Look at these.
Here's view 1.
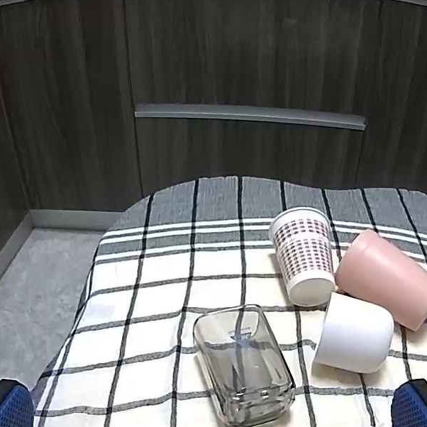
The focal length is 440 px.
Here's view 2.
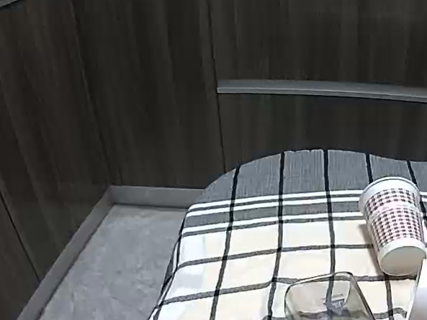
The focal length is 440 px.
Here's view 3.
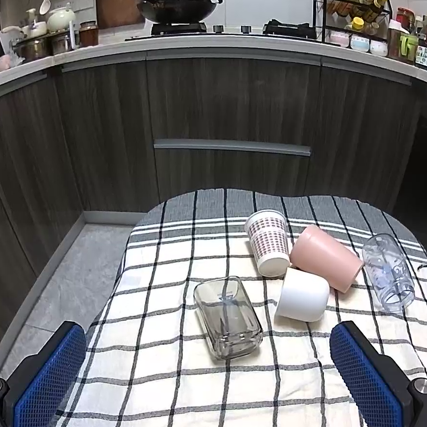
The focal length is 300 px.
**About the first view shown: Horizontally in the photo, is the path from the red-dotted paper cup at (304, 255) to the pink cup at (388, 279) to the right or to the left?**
Right.

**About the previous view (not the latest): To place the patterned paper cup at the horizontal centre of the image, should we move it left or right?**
Left.

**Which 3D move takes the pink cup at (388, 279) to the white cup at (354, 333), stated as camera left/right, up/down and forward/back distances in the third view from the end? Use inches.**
Left 2.2 in / down 1.8 in / back 2.2 in.

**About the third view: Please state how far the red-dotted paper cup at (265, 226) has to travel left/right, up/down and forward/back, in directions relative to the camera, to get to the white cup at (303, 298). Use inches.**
Right 1.2 in / down 3.8 in / back 4.2 in.

